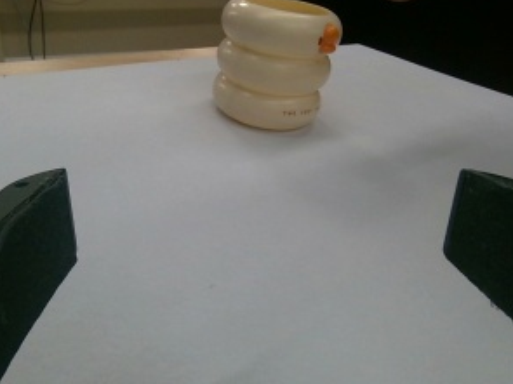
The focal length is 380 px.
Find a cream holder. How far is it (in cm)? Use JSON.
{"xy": [282, 32], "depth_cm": 29.1}
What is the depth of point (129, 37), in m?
1.607
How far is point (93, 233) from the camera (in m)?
0.207
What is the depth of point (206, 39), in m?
1.803
